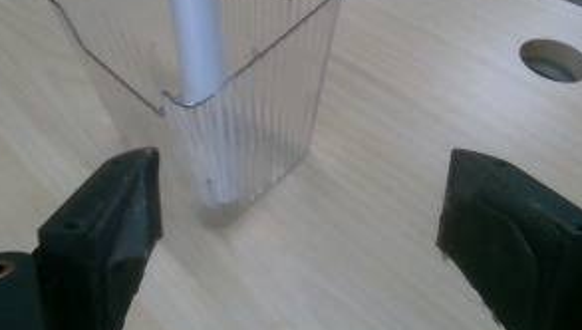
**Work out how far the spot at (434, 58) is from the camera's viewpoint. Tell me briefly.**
The range from the camera to the spot at (434, 58) is 33.2 centimeters.

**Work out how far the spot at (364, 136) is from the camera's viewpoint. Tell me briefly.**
The range from the camera to the spot at (364, 136) is 28.4 centimeters.

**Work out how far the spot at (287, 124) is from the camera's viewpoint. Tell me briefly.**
The range from the camera to the spot at (287, 124) is 21.8 centimeters.

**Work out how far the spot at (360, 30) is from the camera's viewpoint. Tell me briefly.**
The range from the camera to the spot at (360, 30) is 34.8 centimeters.

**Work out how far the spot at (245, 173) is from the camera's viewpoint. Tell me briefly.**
The range from the camera to the spot at (245, 173) is 21.7 centimeters.

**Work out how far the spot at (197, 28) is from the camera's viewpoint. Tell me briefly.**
The range from the camera to the spot at (197, 28) is 20.9 centimeters.

